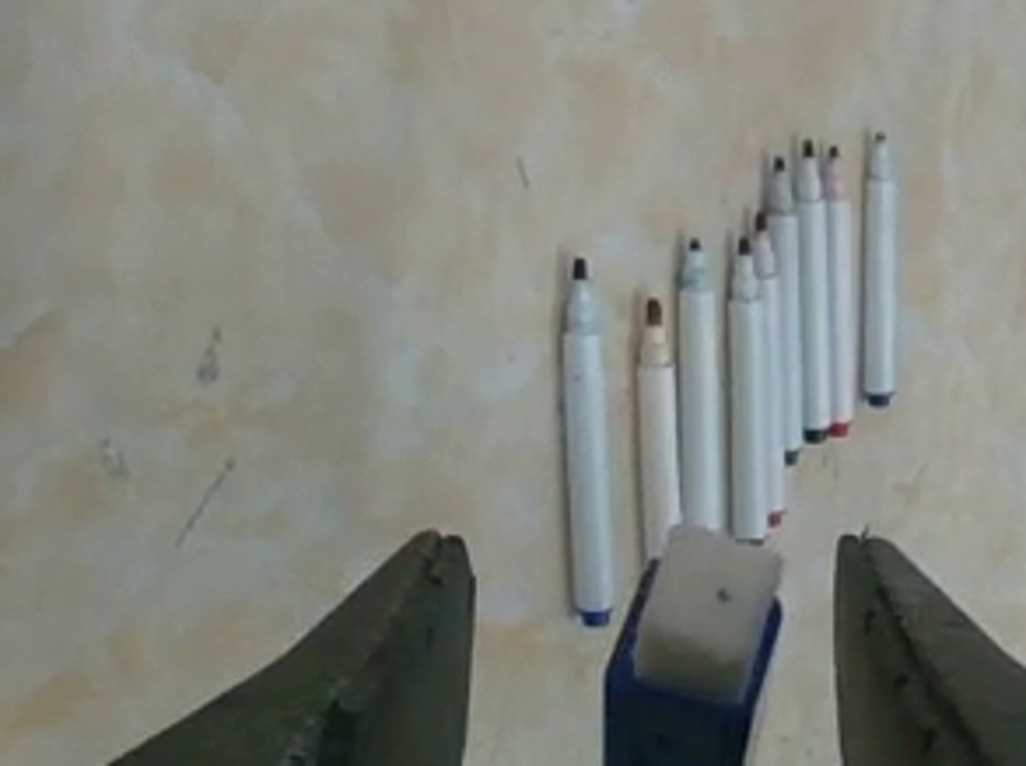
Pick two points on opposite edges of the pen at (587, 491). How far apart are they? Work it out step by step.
True size ≈ 8.7 cm
Opposite edges: (580, 260), (592, 623)
Size in the image = √((592 − 580)² + (623 − 260)²) = 363 px
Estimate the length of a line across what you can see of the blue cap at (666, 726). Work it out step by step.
True size ≈ 1.2 cm
Opposite edges: (607, 712), (746, 745)
Size in the image = √((746 − 607)² + (745 − 712)²) = 143 px
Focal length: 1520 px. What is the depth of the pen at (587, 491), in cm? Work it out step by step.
Distance from the camera = focal length × true size ÷ size in the image = 1520 × 8.7 ÷ 363 = 36.4 cm
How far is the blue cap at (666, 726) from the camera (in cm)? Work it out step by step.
Distance from the camera = focal length × true size ÷ size in the image = 1520 × 1.2 ÷ 143 = 12.8 cm
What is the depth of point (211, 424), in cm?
26.5
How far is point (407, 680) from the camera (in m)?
0.11
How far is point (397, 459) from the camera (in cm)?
30.5
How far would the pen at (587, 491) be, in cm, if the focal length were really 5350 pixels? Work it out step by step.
Distance from the camera = focal length × true size ÷ size in the image = 5350 × 8.7 ÷ 363 = 128.2 cm
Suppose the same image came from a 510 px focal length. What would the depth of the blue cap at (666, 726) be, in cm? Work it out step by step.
Distance from the camera = focal length × true size ÷ size in the image = 510 × 1.2 ÷ 143 = 4.3 cm
